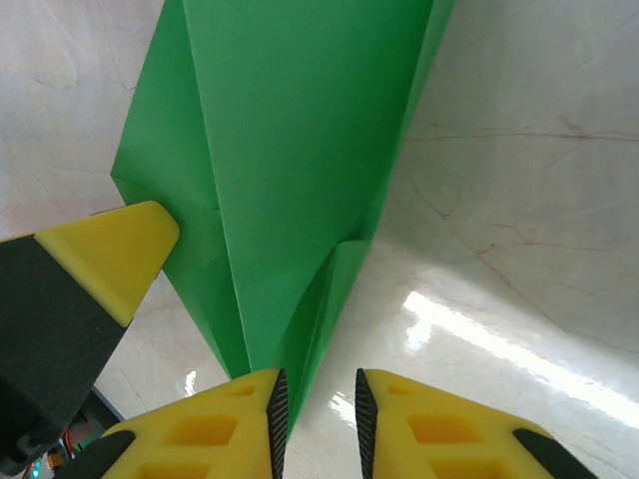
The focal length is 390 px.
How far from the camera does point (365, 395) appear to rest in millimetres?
77

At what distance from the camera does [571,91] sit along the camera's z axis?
9.4cm

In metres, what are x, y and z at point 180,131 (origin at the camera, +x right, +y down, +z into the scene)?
(-0.041, -0.033, 0.118)

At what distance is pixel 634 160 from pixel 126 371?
0.289 m

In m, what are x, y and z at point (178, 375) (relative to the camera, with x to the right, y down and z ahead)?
(-0.079, 0.079, 0.227)

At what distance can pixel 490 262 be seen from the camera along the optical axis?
0.113m

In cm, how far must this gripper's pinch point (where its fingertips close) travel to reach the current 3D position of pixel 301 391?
4.9

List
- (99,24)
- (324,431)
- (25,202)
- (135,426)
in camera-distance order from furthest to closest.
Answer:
(25,202)
(99,24)
(324,431)
(135,426)

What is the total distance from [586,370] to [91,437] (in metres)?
0.348

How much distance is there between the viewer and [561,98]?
96 mm

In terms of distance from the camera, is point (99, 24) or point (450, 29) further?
point (99, 24)

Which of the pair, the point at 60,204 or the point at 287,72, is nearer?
the point at 287,72

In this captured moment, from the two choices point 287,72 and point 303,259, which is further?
point 303,259

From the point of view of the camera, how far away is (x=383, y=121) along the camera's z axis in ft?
0.336

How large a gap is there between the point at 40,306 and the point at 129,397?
0.199 metres

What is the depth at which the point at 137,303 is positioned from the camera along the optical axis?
116 millimetres

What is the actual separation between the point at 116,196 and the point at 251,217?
15.6 centimetres

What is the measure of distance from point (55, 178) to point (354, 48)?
257 millimetres

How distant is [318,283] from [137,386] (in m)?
0.205

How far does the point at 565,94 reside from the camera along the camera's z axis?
95mm

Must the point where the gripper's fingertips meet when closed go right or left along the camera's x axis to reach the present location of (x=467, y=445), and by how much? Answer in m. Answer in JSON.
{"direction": "right", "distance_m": 0.022}

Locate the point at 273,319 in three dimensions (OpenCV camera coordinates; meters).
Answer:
(-0.013, 0.025, 0.123)

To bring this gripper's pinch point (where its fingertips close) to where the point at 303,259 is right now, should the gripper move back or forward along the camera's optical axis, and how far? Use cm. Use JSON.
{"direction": "forward", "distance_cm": 2.1}

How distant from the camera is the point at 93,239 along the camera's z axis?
112mm

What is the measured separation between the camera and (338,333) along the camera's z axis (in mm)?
152

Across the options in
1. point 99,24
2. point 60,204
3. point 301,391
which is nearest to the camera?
point 301,391

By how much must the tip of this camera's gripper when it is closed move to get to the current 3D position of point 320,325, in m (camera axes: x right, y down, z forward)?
(0.001, -0.008, 0.033)
